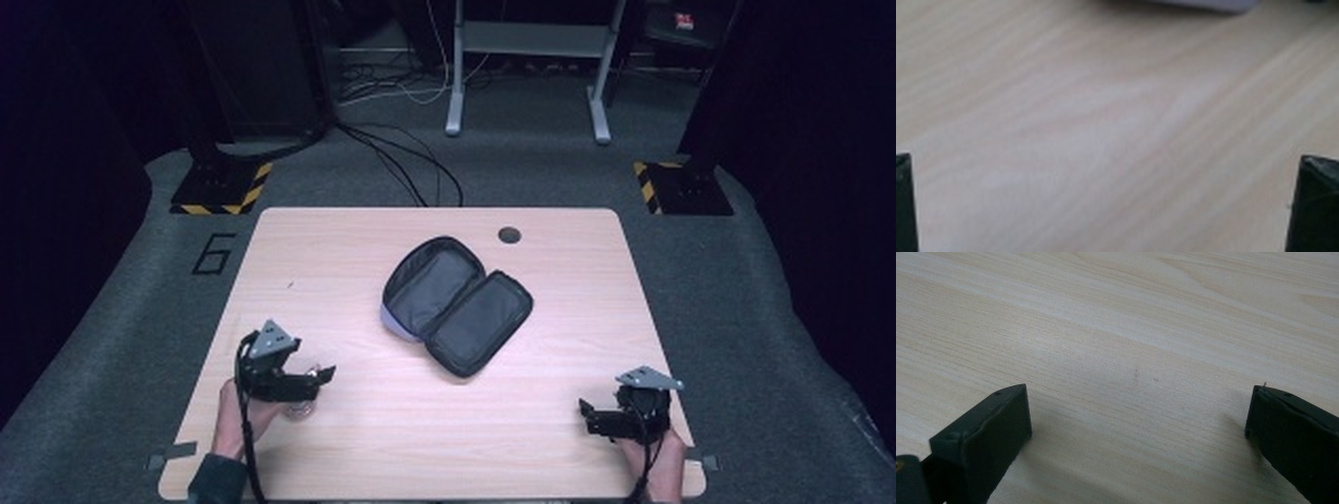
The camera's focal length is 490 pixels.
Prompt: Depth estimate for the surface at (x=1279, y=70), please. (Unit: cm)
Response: 22.5 centimetres

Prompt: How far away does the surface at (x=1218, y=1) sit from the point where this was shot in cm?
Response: 23.0 centimetres

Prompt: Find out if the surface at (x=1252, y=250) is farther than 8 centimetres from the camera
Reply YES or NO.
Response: YES

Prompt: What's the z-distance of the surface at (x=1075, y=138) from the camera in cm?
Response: 19.3 centimetres

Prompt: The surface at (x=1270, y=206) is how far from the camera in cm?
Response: 18.4 centimetres

